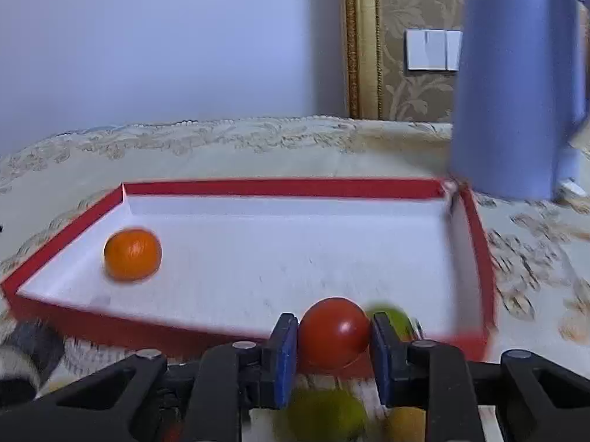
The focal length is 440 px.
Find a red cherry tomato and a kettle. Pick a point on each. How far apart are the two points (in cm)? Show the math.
Red cherry tomato: pixel (332, 327), depth ≈ 13.5 cm
Kettle: pixel (523, 115), depth ≈ 36.9 cm
Difference in the image plane ≈ 22.1 cm
Depth difference = 36.9 - 13.5 = 23.4 cm
Total distance = √(difference in the image plane² + depth difference²) = √(22.1² + 23.4²) = 32.2 cm
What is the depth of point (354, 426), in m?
0.162
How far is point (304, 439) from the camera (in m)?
0.161
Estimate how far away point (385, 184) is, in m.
0.360
